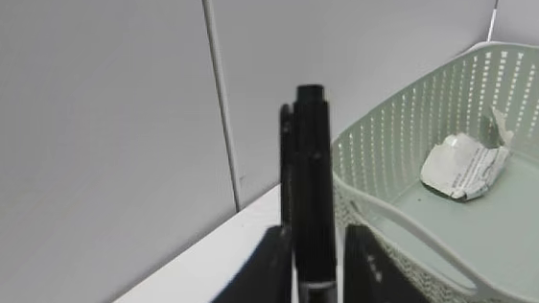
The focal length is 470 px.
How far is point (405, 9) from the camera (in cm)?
40.9
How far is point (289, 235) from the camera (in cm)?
10.8
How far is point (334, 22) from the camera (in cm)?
34.5
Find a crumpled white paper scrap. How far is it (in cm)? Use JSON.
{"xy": [465, 168], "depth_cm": 35.1}
